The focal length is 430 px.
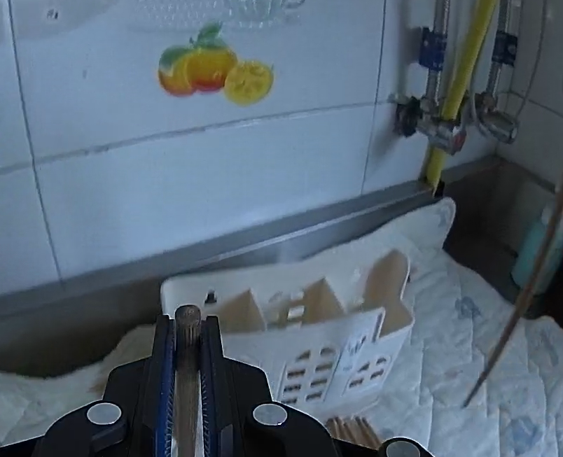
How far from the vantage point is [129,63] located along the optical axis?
0.270 m

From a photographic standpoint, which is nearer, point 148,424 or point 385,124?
point 148,424

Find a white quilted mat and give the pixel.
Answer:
(536,453)

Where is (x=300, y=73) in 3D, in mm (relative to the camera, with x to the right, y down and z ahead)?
(20, -133, 359)

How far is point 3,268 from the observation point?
285mm

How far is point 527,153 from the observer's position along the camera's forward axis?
1.973ft

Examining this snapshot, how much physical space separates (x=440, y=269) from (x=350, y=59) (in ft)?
1.044

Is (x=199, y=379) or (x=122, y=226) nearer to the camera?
(x=199, y=379)

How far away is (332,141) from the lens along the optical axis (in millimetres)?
422

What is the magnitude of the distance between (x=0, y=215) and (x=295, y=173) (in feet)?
0.874

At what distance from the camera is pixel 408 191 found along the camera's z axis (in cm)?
51.5

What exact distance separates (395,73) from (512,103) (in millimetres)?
309

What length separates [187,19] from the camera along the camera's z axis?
0.277 m

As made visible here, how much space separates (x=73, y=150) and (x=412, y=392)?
0.377m

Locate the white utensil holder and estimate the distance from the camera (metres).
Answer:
(333, 348), 0.296 metres

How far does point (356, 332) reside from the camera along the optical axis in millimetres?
294

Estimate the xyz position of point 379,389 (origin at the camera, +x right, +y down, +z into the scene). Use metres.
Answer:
(0.095, 0.146, 0.374)

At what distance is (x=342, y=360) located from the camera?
1.016 ft

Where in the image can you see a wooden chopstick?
(184, 439)
